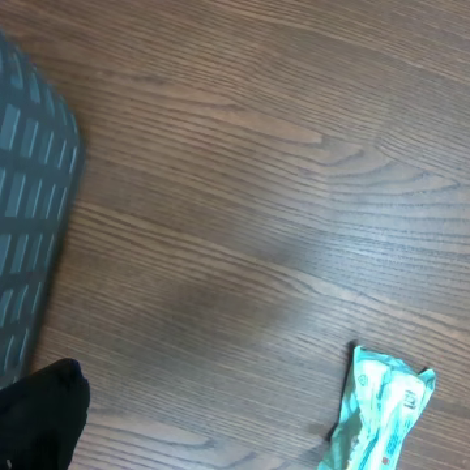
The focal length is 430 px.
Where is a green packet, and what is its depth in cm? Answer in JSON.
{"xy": [389, 392], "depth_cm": 35.1}
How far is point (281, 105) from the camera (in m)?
0.377
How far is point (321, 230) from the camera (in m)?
0.377
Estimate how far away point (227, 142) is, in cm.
37.3
